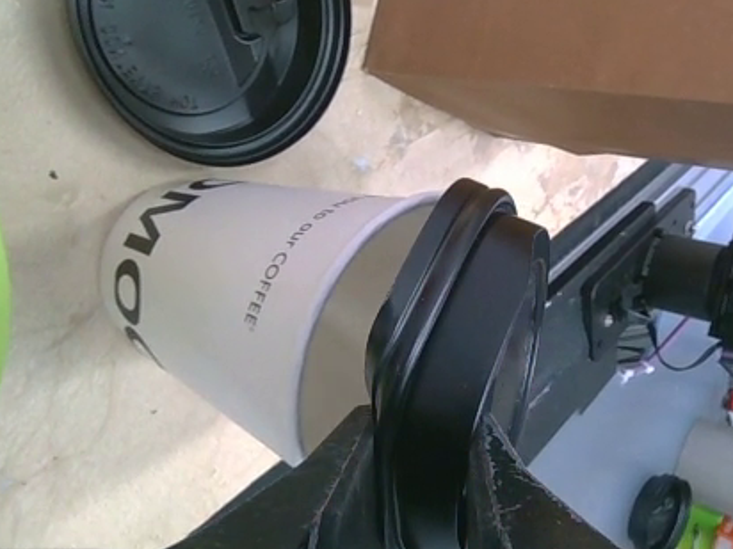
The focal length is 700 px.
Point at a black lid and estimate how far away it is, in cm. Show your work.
Position in the image: (210, 0)
Opposite edges: (72, 18), (349, 18)
Span in pixels = 349 - 72 = 277 px
Physical span ~ 8.9 cm
Depth = focal length * physical span / span in pixels = 700 * 8.9 / 277 = 22.5 cm
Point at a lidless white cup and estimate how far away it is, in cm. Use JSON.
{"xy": [249, 288], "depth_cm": 16.8}
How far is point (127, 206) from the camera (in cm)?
22.0
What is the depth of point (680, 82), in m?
0.213
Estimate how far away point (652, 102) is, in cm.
22.5
